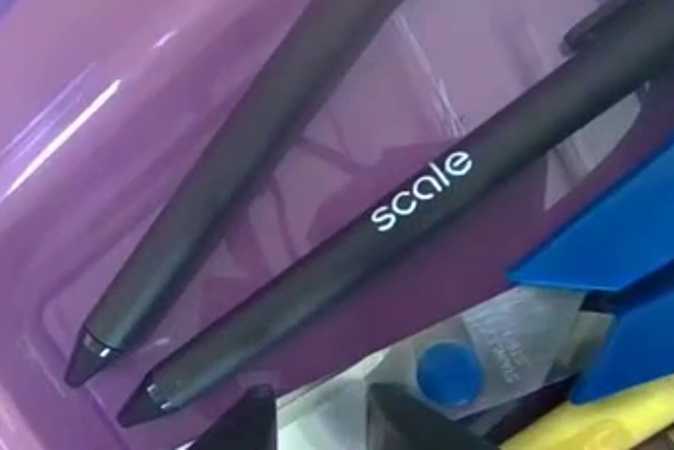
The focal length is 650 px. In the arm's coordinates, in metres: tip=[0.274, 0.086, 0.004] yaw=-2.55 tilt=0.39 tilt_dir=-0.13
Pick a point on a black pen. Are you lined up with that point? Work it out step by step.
Black pen: at (671, 20)
Where the gripper would land: (335, 417)
Offset right in the picture: about 0.048 m
Offset up in the picture: about 0.062 m
Picture right, in the arm's axes = (cos(yaw), sin(yaw)) = (cos(-2.55), sin(-2.55)) = (-0.830, -0.558)
Picture up, in the arm's axes = (-sin(yaw), cos(yaw)) = (0.558, -0.830)
Move = offset right * picture right + offset up * picture up = 0.048 * (-0.830, -0.558) + 0.062 * (0.558, -0.830) = (-0.005, -0.078) m
Goal = tip + move = (0.274, 0.086) + (-0.005, -0.078) = (0.269, 0.008) m
Distance to move = sqrt((-0.005)^2 + (-0.078)^2) = 0.078 m
Lined up (within 0.02 m)? 0.078 >= 0.02, so no
